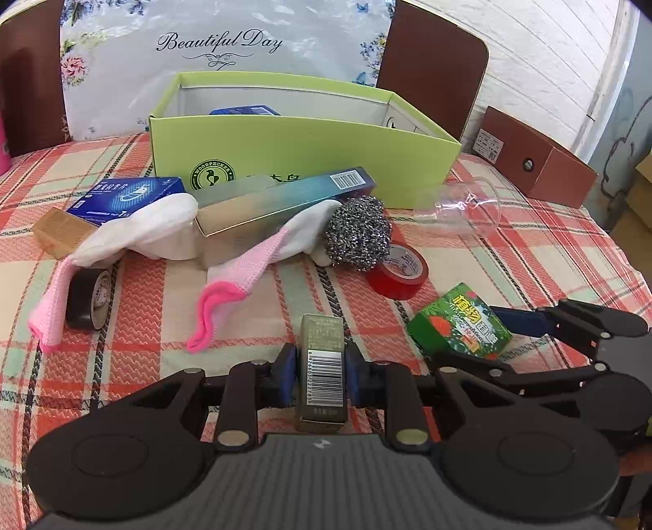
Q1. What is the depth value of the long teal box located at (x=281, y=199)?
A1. About 196 mm.

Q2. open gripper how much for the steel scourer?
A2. About 46 mm.

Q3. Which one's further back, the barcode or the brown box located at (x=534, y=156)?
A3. The brown box.

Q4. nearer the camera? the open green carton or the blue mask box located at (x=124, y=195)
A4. The blue mask box.

